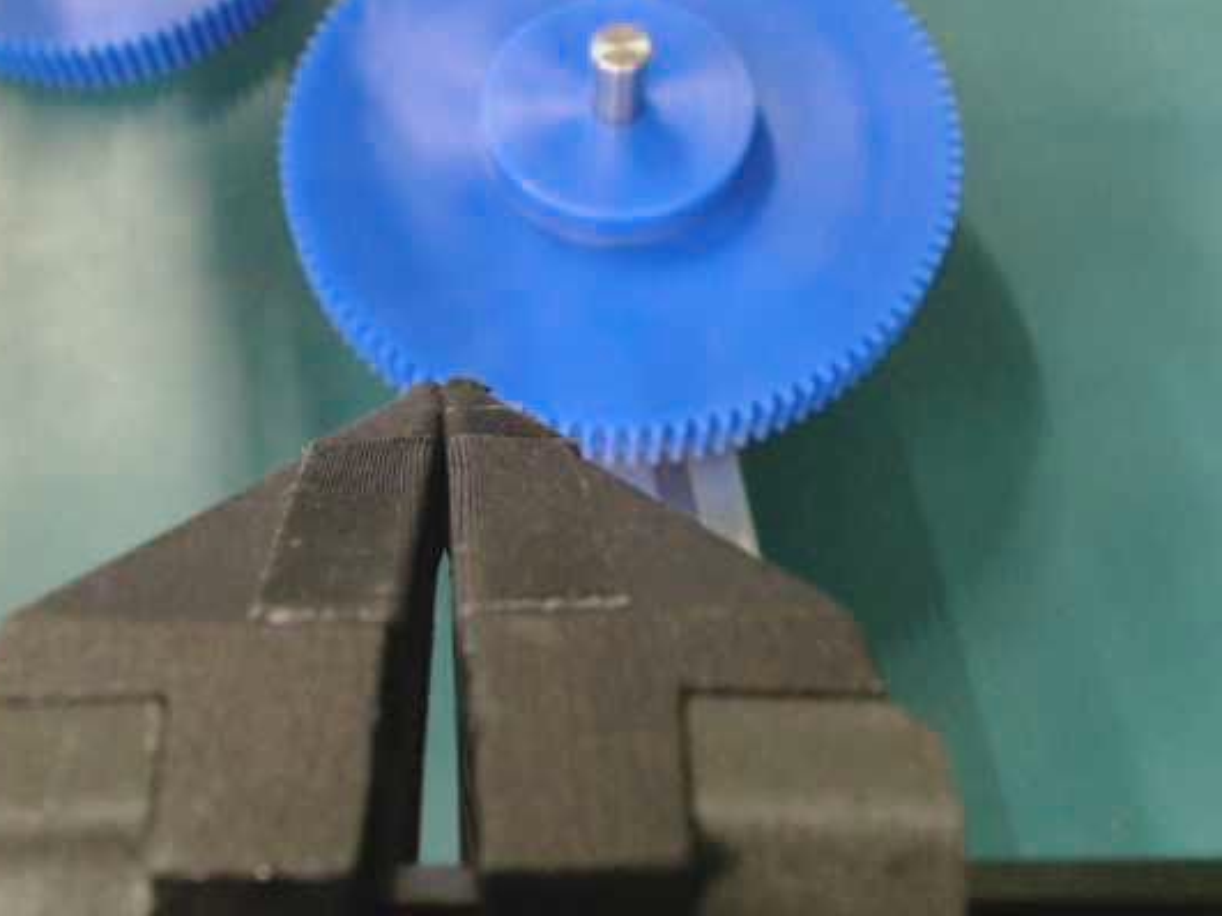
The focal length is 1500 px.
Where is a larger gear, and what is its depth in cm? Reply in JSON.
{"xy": [673, 281], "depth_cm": 32.0}
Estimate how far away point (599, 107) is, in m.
0.323
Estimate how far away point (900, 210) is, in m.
0.323
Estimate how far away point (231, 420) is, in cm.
37.0
